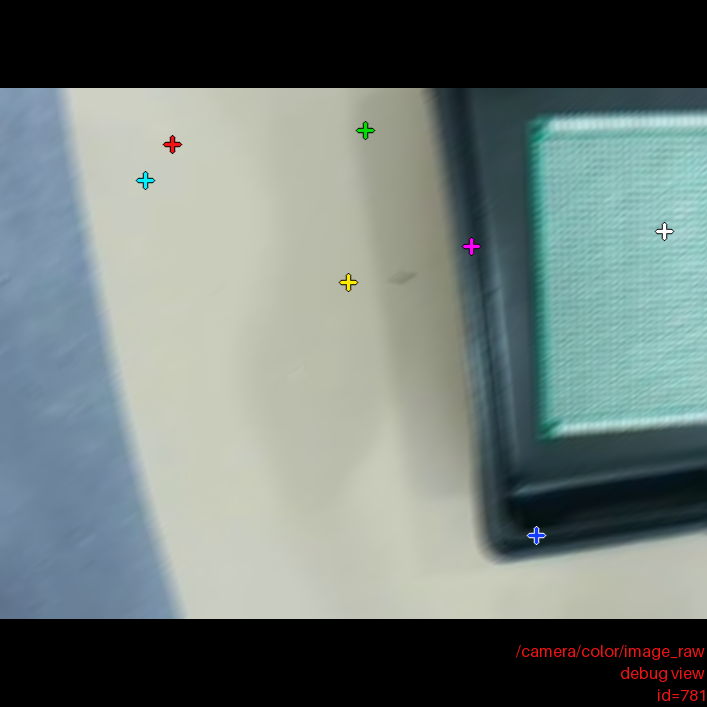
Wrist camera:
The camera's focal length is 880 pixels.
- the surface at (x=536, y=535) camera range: 12.3 in.
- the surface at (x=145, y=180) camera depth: 11.8 in.
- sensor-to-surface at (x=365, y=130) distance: 11.5 in.
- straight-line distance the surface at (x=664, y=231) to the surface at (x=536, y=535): 4.8 in.
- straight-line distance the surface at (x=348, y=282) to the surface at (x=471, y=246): 2.2 in.
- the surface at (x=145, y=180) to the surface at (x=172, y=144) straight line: 0.6 in.
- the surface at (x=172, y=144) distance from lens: 11.7 in.
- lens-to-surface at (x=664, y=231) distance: 11.6 in.
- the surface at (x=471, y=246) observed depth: 10.6 in.
